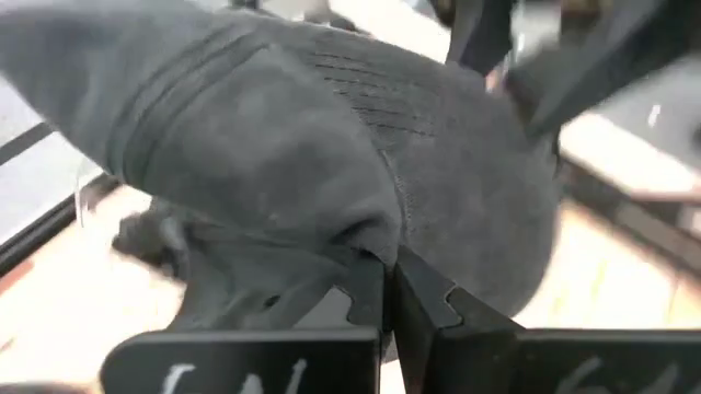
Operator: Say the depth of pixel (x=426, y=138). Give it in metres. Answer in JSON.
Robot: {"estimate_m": 0.128}
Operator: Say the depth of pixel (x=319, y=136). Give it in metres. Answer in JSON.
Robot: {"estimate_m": 0.107}
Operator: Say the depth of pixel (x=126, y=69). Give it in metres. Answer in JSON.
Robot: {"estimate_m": 0.106}
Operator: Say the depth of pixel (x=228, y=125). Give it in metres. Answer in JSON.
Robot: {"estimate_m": 0.106}
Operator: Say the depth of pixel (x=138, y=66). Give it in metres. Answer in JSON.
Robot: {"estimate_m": 0.105}
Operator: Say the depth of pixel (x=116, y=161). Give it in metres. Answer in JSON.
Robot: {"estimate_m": 0.112}
